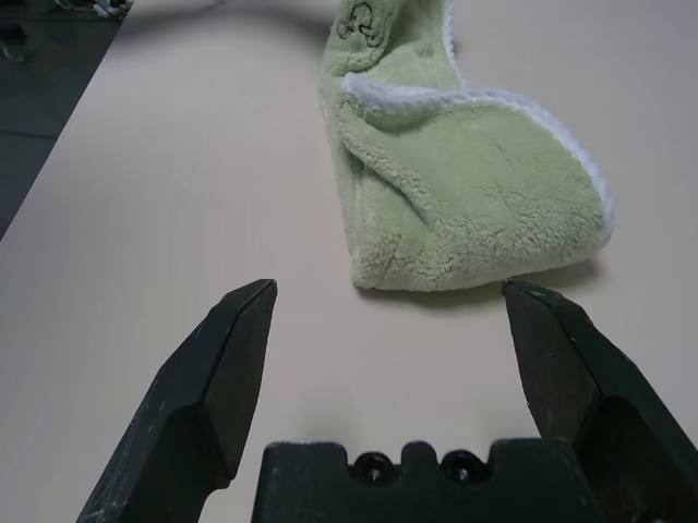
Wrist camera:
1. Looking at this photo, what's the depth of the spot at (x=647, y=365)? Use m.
0.192 meters.
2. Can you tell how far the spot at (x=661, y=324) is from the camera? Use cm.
20.6 centimeters.
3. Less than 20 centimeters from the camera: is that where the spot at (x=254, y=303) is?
Yes.
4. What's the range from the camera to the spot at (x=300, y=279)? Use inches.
8.1 inches.
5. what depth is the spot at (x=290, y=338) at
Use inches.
7.3 inches.
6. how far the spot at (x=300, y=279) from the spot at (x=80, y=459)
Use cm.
11.0 centimeters.
